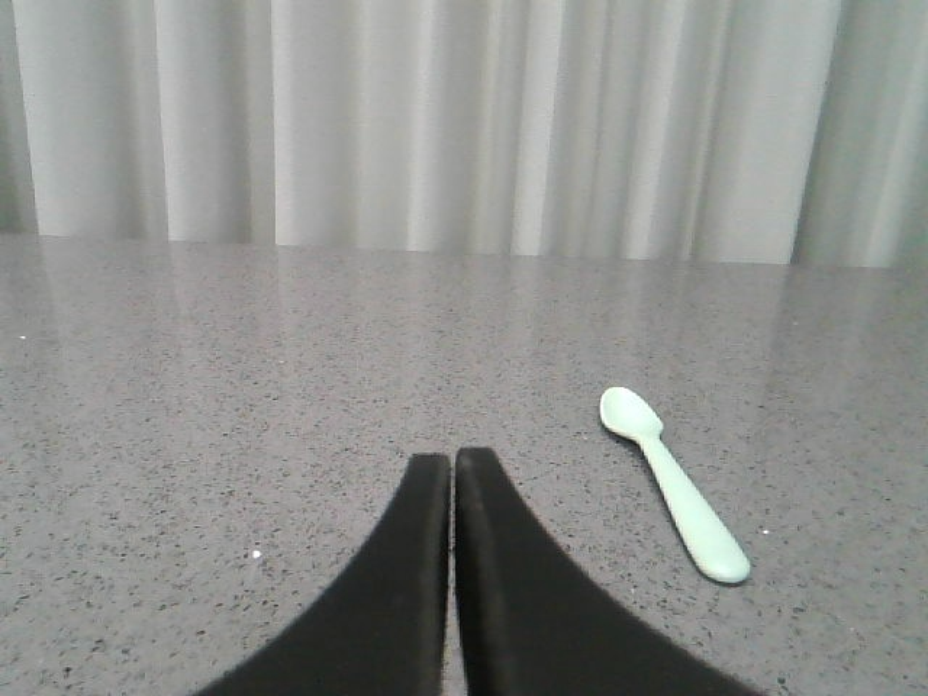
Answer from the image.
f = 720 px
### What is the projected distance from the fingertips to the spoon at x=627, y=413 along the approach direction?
10.0 inches

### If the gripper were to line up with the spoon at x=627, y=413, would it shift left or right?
Right

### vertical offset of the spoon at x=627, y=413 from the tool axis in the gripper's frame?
5.1 inches down

